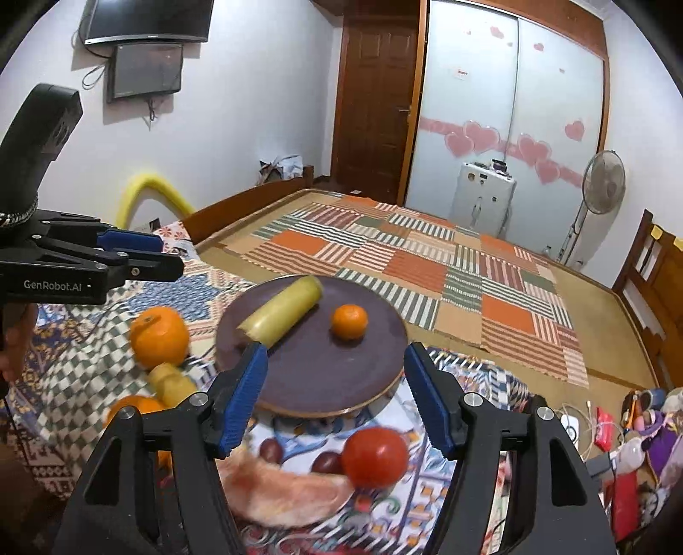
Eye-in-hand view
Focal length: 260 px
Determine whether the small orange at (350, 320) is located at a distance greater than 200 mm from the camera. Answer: Yes
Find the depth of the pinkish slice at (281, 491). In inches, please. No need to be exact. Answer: It's 5 in away.
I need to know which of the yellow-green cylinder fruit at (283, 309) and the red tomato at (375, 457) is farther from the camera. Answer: I'd go with the yellow-green cylinder fruit.
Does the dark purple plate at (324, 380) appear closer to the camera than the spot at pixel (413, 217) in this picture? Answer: Yes
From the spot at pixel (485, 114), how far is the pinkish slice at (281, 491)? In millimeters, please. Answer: Roughly 2149 mm.
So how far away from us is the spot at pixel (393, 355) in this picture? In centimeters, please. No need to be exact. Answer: Roughly 24 cm.
